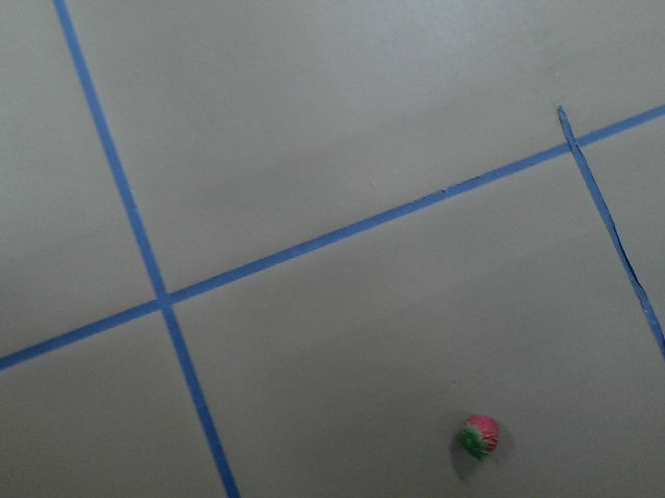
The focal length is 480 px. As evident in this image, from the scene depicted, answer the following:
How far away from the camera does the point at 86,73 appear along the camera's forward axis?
1.430 feet

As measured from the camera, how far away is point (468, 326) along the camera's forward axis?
1.421 ft

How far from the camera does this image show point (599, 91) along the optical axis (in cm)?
47.4

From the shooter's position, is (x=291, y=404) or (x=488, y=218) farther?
(x=488, y=218)

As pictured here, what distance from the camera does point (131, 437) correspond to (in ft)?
1.306

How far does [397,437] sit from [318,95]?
0.315 m

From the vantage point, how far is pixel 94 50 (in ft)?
1.444

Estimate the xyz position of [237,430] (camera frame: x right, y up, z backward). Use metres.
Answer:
(-0.080, -0.150, -0.406)

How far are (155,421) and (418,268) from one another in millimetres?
260

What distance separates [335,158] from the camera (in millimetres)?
445

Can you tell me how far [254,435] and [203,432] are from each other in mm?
42

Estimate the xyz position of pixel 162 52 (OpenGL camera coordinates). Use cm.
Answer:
(-15.7, 18.4, -44.5)

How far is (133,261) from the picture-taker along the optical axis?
1.370 ft

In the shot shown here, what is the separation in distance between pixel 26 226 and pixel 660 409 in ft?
1.921

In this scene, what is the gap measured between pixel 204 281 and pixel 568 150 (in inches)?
14.26

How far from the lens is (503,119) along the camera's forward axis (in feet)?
1.518

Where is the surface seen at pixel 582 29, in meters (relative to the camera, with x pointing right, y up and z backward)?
(0.250, 0.223, -0.483)

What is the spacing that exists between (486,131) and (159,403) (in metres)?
0.382

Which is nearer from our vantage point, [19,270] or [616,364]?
[19,270]

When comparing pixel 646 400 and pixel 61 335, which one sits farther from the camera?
pixel 646 400

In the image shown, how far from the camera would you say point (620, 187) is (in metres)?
0.463
